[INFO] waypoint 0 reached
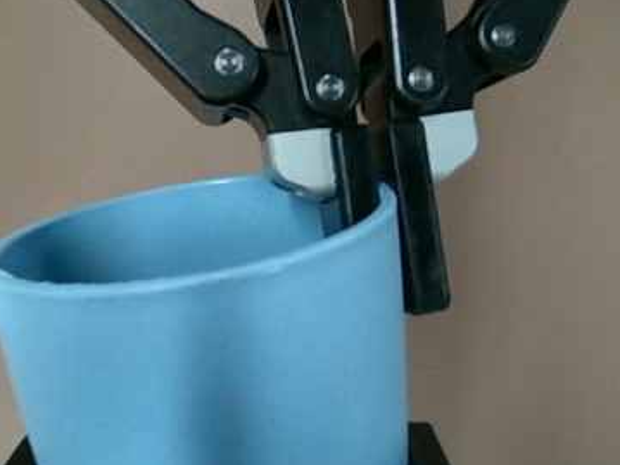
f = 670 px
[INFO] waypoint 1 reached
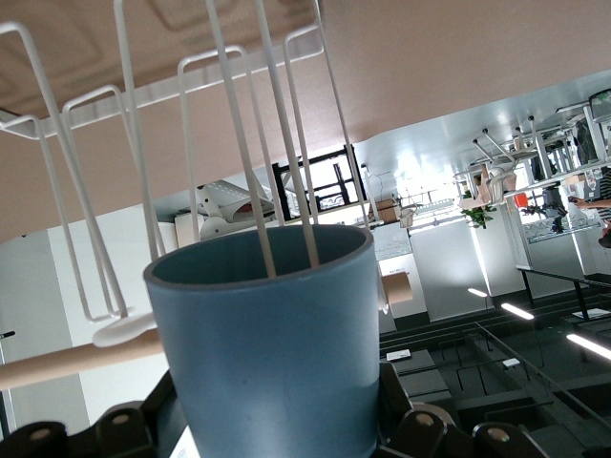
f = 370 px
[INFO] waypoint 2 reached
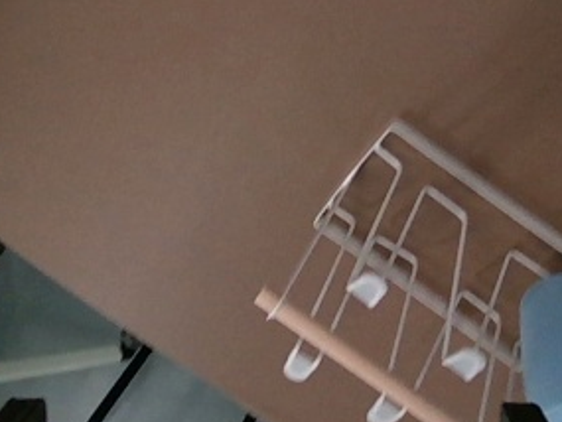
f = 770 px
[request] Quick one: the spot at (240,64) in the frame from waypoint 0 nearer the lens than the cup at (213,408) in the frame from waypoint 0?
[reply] No
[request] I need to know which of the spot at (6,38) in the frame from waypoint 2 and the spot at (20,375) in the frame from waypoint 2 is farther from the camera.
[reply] Looks like the spot at (20,375) in the frame from waypoint 2.
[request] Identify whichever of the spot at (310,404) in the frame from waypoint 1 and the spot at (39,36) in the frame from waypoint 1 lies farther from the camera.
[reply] That's the spot at (39,36) in the frame from waypoint 1.
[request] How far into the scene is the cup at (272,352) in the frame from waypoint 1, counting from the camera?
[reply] 0.094 m, roughly.
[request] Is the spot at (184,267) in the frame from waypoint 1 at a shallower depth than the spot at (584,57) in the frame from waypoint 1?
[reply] Yes
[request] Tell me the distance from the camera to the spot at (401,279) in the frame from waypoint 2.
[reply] I'd estimate 0.679 m.
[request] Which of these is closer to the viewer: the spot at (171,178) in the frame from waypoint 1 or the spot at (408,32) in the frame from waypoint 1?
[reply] I'd say the spot at (408,32) in the frame from waypoint 1.
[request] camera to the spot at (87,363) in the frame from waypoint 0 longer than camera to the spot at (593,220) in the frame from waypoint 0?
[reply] No
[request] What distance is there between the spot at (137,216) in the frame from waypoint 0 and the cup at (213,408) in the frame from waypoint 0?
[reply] That's roughly 0.063 m.
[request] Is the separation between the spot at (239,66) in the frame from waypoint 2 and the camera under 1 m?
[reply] Yes
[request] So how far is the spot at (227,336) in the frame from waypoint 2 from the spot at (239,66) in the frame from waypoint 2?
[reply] That's roughly 0.320 m.
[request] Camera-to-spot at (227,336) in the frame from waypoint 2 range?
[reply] Maybe 0.820 m.
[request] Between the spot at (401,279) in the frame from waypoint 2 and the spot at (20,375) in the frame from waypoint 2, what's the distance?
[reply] The distance is about 1.627 m.
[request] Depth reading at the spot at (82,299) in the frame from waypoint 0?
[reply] Around 0.092 m.
